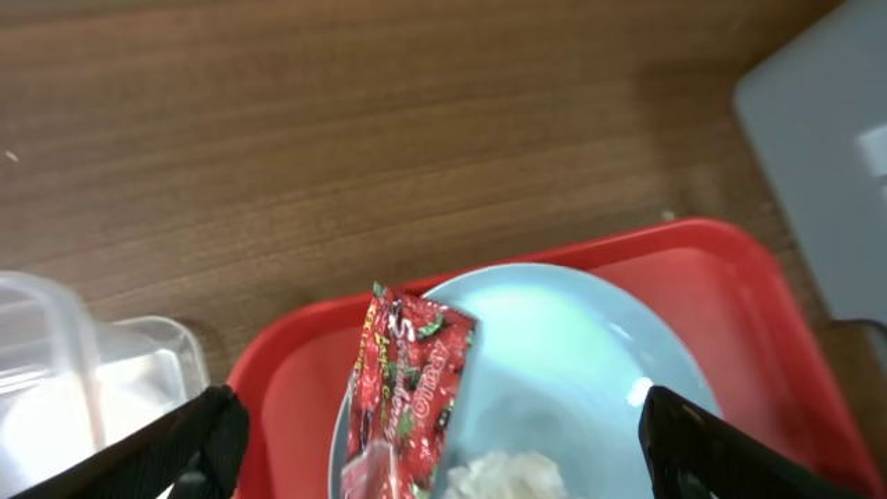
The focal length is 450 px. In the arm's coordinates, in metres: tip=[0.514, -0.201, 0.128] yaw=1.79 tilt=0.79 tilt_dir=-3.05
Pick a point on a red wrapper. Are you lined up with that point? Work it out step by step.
Red wrapper: at (409, 374)
Going straight down, the gripper lands at: (411, 405)
Offset right in the picture ≈ -0.001 m
Offset up in the picture ≈ 0.013 m
Picture right, in the arm's axes = (cos(yaw), sin(yaw)) = (cos(1.79), sin(1.79)) = (-0.217, 0.976)
Picture up, in the arm's axes = (-sin(yaw), cos(yaw)) = (-0.976, -0.217)
Move = offset right * picture right + offset up * picture up = -0.001 * (-0.217, 0.976) + 0.013 * (-0.976, -0.217) = (-0.012, -0.004) m
New position = tip + move = (0.514, -0.201) + (-0.012, -0.004) = (0.502, -0.205) m
Distance to move = sqrt((-0.012)^2 + (-0.004)^2) = 0.013 m
Lined up (within 0.02 m)? 0.013 < 0.02, so yes
